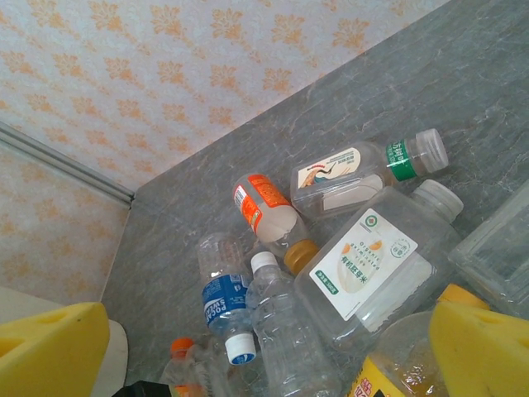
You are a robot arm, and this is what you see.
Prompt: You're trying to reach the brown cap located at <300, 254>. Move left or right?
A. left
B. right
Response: B

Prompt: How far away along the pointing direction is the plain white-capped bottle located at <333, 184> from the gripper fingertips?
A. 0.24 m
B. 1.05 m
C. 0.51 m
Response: A

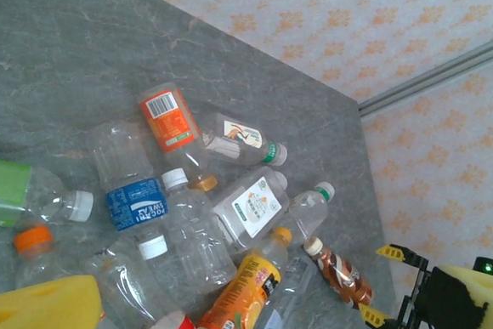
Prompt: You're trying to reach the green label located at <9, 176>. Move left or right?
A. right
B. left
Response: B

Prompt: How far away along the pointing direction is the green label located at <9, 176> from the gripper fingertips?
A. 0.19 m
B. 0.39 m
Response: A

